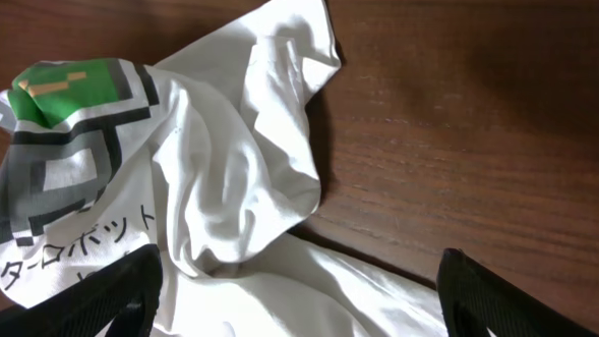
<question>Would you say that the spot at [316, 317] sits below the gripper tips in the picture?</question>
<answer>yes</answer>
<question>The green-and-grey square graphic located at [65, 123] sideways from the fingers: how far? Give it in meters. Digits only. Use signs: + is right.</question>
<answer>-0.123</answer>
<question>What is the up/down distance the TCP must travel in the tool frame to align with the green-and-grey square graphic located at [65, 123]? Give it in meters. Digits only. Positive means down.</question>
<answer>-0.014</answer>
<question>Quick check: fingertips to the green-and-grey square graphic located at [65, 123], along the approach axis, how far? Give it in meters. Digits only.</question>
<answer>0.089</answer>
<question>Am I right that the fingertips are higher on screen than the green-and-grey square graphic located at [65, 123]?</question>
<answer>no</answer>
